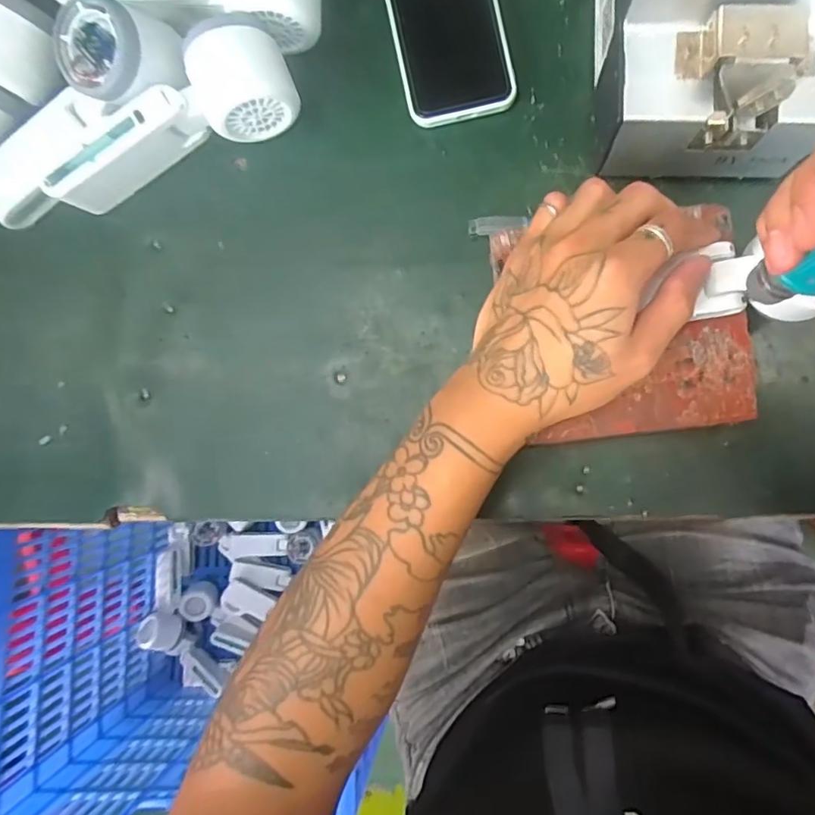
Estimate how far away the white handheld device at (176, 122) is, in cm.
36.3
